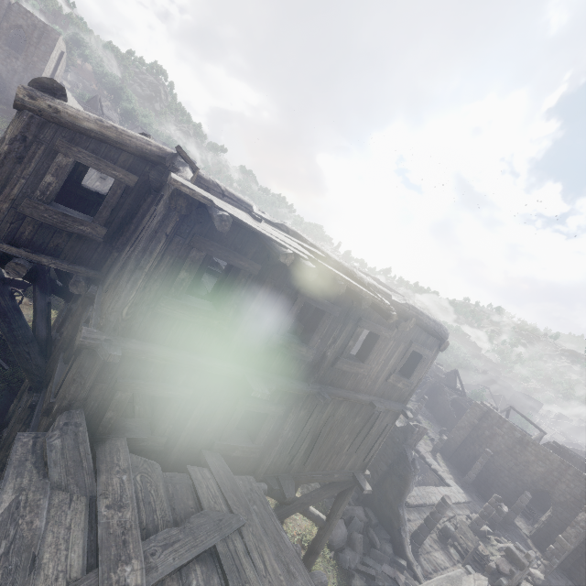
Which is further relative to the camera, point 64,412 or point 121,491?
point 64,412

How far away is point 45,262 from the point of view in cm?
559

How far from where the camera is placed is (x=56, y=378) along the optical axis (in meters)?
5.59

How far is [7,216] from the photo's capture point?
5258 mm

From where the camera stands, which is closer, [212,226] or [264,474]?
[212,226]

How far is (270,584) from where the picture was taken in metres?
3.95

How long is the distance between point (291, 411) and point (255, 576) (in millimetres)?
3510

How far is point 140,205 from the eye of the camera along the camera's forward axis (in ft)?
20.3

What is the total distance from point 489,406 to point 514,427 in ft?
7.99

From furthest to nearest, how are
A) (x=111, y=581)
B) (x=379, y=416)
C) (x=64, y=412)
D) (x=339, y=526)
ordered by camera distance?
(x=339, y=526), (x=379, y=416), (x=64, y=412), (x=111, y=581)

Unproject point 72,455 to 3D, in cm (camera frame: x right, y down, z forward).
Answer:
(-313, 231, 416)

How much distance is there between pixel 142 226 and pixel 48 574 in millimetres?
4721

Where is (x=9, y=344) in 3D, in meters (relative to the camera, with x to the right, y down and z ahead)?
(-5.77, 1.05, 5.96)

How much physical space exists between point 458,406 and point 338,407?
46675mm

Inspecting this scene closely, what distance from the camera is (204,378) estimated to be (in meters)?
5.77

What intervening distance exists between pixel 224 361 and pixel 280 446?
10.7ft

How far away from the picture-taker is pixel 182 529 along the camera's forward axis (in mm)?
3986

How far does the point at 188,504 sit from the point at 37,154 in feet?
21.2

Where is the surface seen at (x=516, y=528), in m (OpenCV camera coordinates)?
(18.56, 19.55, 24.30)

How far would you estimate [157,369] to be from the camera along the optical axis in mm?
5219

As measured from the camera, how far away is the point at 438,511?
1516 centimetres

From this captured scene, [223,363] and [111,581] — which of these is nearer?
[111,581]

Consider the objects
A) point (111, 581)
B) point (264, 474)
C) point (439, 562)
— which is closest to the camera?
point (111, 581)
